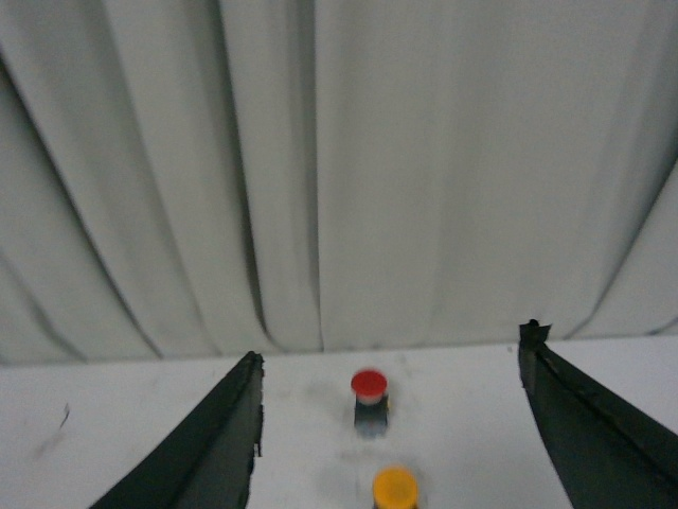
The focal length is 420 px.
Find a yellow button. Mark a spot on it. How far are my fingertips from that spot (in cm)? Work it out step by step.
Where the fingertips would meet: at (372, 354), depth ≈ 10.0 cm
Yellow button: at (394, 488), depth ≈ 35.7 cm
Forward = object depth - fingertip depth = 35.7 - 10.0 = 25.7 cm
Right of the fingertips ≈ 3.9 cm
Down from the fingertips ≈ 17.2 cm
Total distance = √(forward² + right² + down²) = √(25.7² + 3.9² + 17.2²) = 31.2 cm
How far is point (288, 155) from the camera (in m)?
0.384
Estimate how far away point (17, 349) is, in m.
0.576
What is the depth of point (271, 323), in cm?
52.7
